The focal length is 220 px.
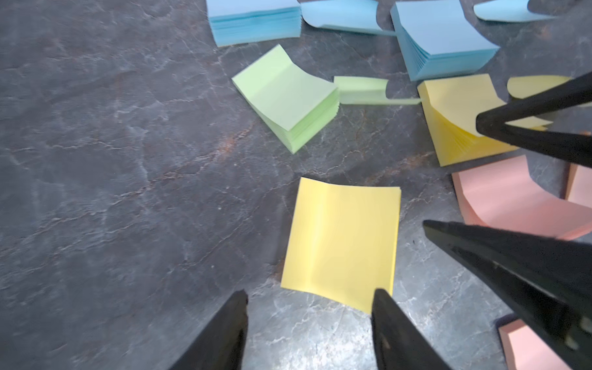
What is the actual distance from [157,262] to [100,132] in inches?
4.03

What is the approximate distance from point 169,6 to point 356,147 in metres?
0.203

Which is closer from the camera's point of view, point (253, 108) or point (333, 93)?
point (333, 93)

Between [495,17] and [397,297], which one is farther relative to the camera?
[495,17]

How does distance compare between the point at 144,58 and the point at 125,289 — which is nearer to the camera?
the point at 125,289

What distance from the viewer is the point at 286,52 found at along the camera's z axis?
0.660ft

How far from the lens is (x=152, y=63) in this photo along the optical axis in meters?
0.185

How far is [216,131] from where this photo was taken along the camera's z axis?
18.1 centimetres

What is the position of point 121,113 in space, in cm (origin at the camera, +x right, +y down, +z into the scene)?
(-13.5, -5.3, 17.6)

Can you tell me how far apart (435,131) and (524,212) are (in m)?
0.092

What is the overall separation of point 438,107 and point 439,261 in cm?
12.6

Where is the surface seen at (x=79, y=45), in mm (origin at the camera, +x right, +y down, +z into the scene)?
(-174, -105, 181)

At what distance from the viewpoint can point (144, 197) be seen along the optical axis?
6.60 inches

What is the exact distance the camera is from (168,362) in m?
0.153

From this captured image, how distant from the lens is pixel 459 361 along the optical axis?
17.0 centimetres

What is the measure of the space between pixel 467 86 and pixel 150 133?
283 mm

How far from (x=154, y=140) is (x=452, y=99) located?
257 millimetres

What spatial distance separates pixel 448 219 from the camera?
18.9cm

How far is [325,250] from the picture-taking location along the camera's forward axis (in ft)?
0.534

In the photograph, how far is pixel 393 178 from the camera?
190mm

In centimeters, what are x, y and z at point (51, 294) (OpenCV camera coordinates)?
(-15.9, 6.7, 15.3)
